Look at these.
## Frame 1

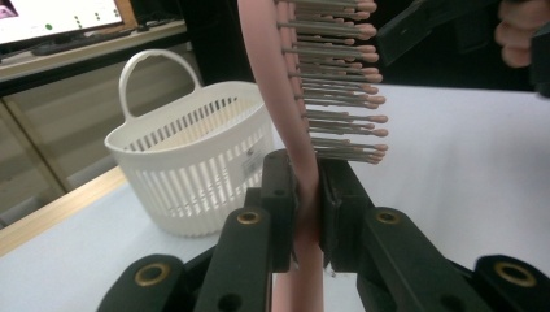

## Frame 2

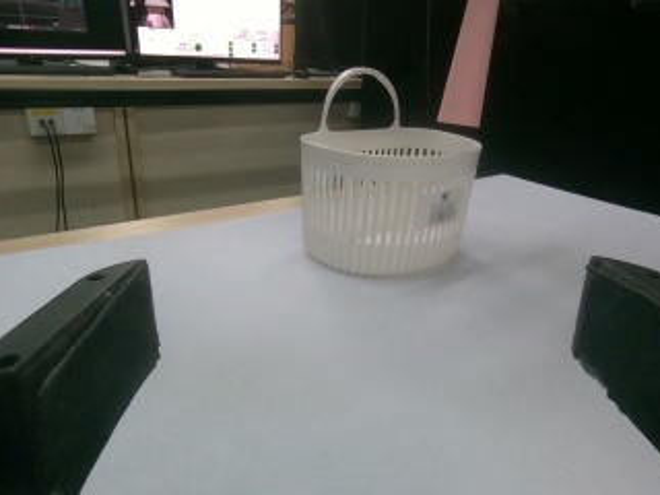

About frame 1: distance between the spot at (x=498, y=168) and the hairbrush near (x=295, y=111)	31.3 cm.
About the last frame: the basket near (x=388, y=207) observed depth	33.5 cm.
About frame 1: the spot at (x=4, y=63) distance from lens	116.4 cm.
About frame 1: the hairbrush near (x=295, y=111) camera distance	7.7 cm.
